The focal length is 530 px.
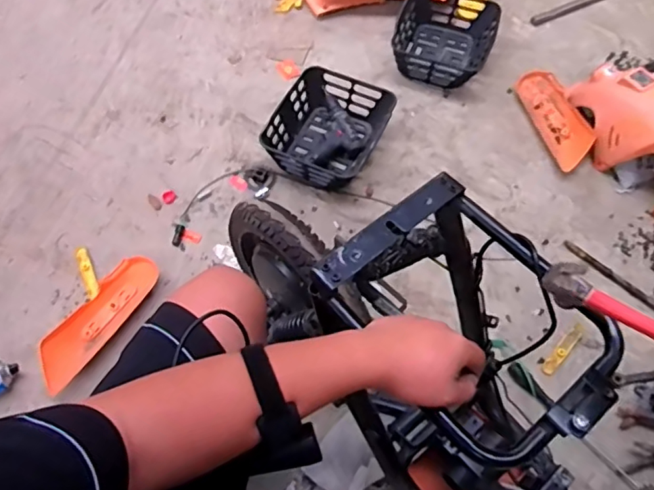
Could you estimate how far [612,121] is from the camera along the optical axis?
1479 mm

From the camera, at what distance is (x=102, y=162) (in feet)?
4.75

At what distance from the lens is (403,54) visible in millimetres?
1675

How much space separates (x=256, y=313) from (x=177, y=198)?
801mm

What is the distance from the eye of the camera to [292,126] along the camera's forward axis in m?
1.51

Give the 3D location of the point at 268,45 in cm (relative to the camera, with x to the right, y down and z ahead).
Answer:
(-19.9, -67.4, 176.1)

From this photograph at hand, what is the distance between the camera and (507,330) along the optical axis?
128.1cm

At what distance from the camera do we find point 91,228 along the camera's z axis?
4.327 feet

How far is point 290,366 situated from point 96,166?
121.0 cm

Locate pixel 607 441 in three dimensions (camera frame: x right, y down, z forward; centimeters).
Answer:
(60.6, 42.9, 121.0)

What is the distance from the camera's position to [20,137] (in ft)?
4.79

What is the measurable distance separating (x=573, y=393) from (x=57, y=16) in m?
1.97

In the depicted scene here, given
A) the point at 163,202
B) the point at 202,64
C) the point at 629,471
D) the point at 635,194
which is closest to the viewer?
the point at 629,471

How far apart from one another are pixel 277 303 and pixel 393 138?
2.473 ft

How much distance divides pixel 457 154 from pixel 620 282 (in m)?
0.53

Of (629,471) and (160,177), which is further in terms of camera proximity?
(160,177)

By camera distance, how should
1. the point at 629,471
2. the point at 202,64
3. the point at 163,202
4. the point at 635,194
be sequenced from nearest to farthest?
the point at 629,471 < the point at 163,202 < the point at 635,194 < the point at 202,64

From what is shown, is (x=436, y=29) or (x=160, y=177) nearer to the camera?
(x=160, y=177)

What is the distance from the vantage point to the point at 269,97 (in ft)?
5.32

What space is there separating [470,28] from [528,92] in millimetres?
326

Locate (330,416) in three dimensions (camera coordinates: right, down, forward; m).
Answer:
(0.006, 0.361, 1.113)

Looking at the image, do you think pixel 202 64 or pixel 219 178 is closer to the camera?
pixel 219 178

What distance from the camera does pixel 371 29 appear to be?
1812mm
